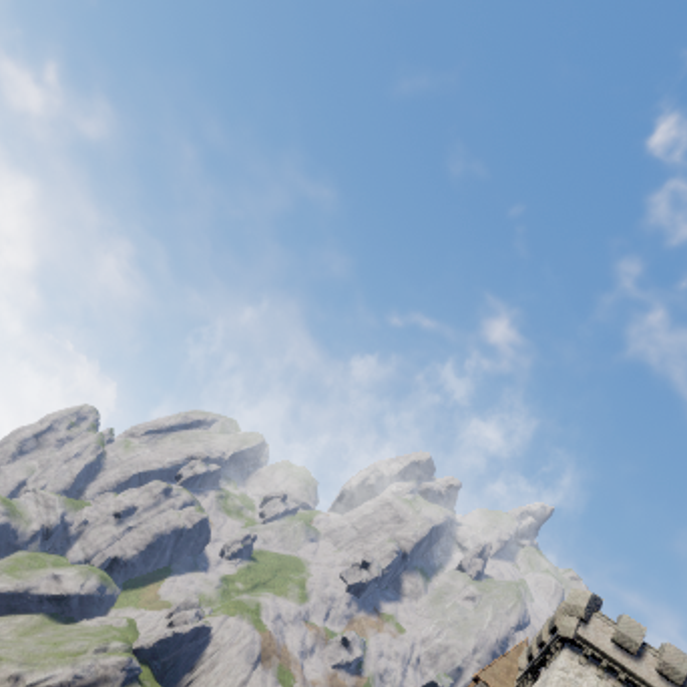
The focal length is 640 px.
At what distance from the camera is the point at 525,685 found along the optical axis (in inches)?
1794

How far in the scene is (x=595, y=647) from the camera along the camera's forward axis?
39569 mm

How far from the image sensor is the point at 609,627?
4049 centimetres

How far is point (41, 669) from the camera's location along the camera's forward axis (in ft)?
216

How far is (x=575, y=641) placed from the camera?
39793 mm
